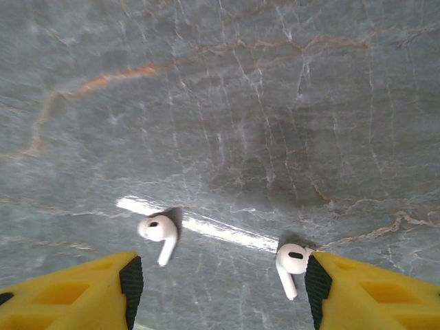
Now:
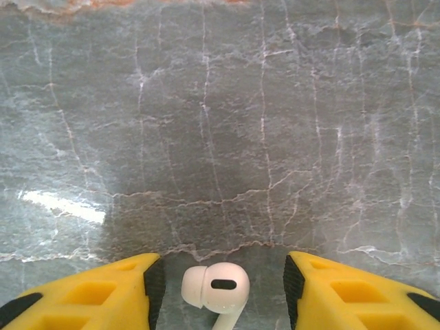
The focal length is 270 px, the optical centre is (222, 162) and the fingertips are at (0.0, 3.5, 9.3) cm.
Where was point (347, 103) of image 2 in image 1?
[221, 119]
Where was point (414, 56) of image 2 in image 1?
[259, 84]
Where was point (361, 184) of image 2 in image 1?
[237, 167]
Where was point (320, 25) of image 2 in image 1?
[198, 77]
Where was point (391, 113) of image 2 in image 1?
[250, 122]
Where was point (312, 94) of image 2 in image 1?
[199, 116]
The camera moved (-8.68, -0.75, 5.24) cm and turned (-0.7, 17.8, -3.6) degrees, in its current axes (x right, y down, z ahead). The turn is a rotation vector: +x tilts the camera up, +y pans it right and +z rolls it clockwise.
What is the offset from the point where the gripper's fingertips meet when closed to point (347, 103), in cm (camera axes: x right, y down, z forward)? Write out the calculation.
In image 1: (221, 119)
Lens distortion: small
With the camera's turn undone = (221, 119) rotated by (0.7, -17.8, 3.6) degrees = (137, 111)
Disparity in x = 137 - 347 = -210 px
Pixels from centre = 137 - 222 = -85 px
Depth = (focal length * move right - pixels from centre * move ahead) / disparity = (270 * (-8.68) - (-85) * 5.24) / (-210) = (-2343.6 - (-445.4)) / (-210) = -1898.2 / (-210) = 9.0 cm
Right of the camera = (x - centre x) * depth / focal length = (347 - 222) * 9.0 / 270 = 4.2 cm
Down from the camera = (y - centre y) * depth / focal length = (103 - 162) * 9.0 / 270 = -2.0 cm
From the fingertips = (right, down, depth) - fingertips = (4.2, -2.0, 9.0) - (0.0, 3.5, 9.3) = (4.2, -5.5, -0.3) cm
Between the fingers? no
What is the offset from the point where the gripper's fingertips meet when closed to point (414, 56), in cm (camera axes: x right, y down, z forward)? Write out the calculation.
In image 1: (259, 84)
Lens distortion: small
With the camera's turn undone = (259, 84) rotated by (0.7, -17.8, 3.6) degrees = (179, 80)
Disparity in x = 179 - 414 = -235 px
Pixels from centre = 179 - 222 = -43 px
Depth = (focal length * move right - pixels from centre * move ahead) / disparity = (270 * (-8.68) - (-43) * 5.24) / (-235) = (-2343.6 - (-225.32)) / (-235) = -2118.28 / (-235) = 9.0 cm
Right of the camera = (x - centre x) * depth / focal length = (414 - 222) * 9.0 / 270 = 6.4 cm
Down from the camera = (y - centre y) * depth / focal length = (56 - 162) * 9.0 / 270 = -3.5 cm
From the fingertips = (right, down, depth) - fingertips = (6.4, -3.5, 9.0) - (0.0, 3.5, 9.3) = (6.4, -7.0, -0.3) cm
Between the fingers? no
